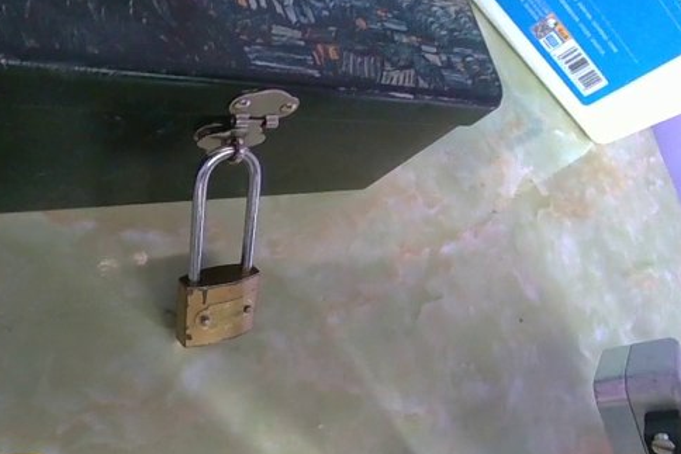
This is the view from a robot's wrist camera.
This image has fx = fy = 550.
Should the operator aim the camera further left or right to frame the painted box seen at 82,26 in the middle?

Left

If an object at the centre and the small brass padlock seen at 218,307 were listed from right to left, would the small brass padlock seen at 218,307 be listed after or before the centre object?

After

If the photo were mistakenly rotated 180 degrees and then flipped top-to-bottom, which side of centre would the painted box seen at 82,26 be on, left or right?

Right

